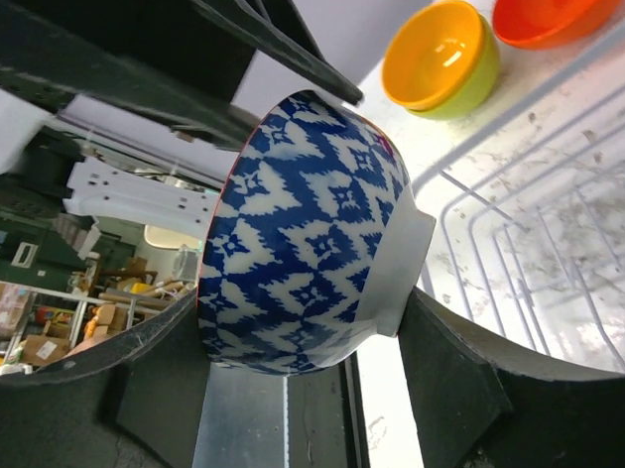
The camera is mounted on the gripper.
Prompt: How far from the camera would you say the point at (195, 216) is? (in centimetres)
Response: 49.2 centimetres

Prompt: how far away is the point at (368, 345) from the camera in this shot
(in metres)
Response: 0.453 metres

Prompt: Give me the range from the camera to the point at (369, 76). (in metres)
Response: 0.632 metres

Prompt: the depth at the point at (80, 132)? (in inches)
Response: 28.4 inches

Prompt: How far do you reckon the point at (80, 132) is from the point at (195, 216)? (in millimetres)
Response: 403 millimetres

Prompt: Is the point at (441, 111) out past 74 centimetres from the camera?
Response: No

